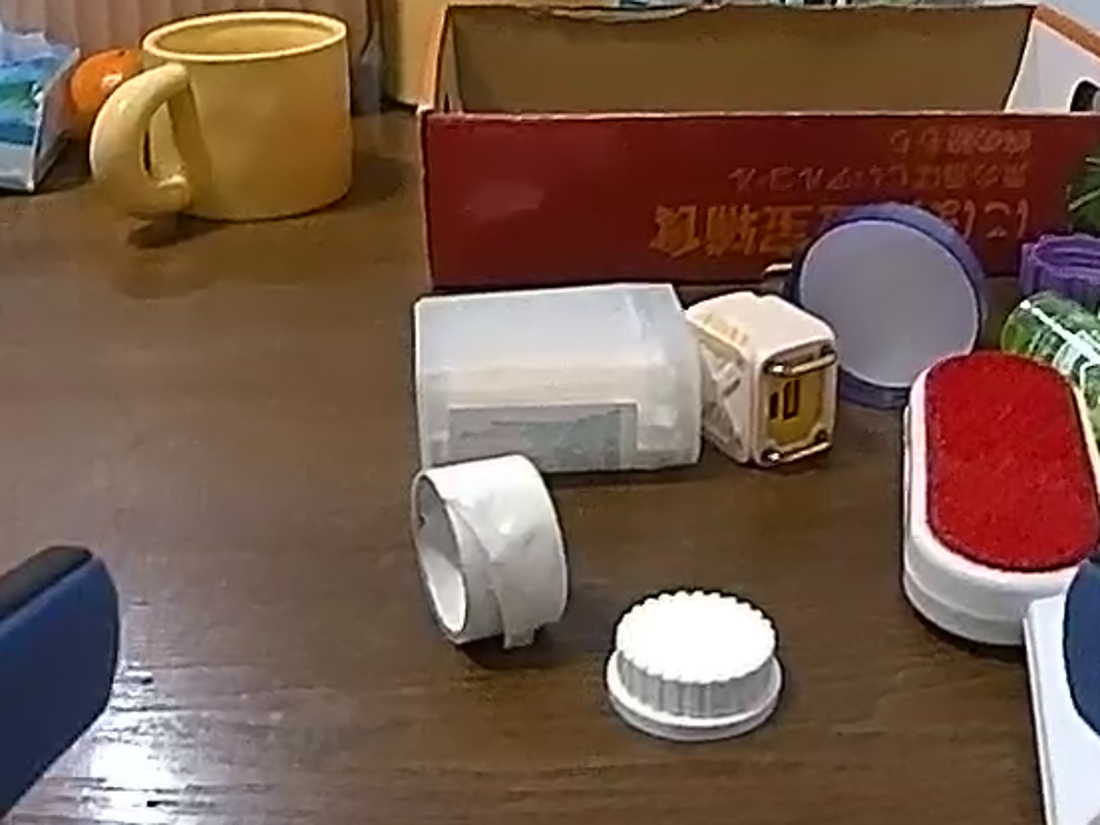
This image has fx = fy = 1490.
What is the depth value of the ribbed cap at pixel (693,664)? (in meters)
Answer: around 0.33 m
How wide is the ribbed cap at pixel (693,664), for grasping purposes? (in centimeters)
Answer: around 4 cm
